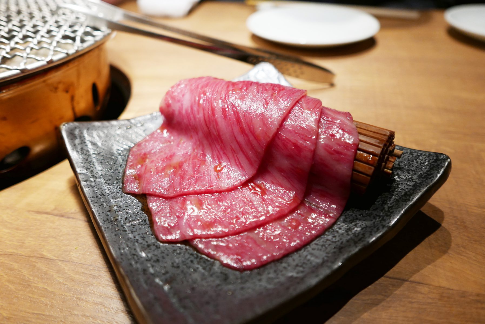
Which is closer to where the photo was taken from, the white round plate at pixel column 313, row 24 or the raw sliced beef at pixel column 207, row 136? The raw sliced beef.
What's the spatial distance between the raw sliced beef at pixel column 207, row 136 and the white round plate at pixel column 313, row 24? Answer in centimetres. 30.5 centimetres.
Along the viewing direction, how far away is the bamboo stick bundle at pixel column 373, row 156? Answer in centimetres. 19.1 centimetres.
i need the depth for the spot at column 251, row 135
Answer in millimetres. 210 millimetres.
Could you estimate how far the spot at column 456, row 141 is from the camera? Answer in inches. 11.3 inches.
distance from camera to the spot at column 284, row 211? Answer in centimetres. 20.1 centimetres.
